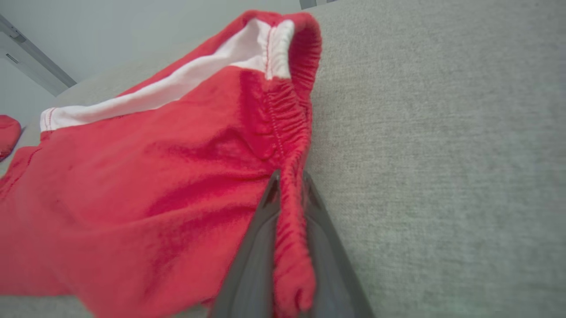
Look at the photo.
Camera distance of the surface at (466,78) (metres)? No need to be exact. 0.11
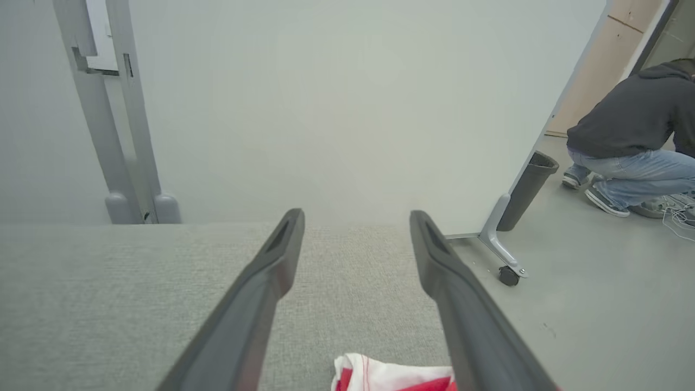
Camera distance of the crouching person near (635,141) (metres)? No need to be exact. 1.19
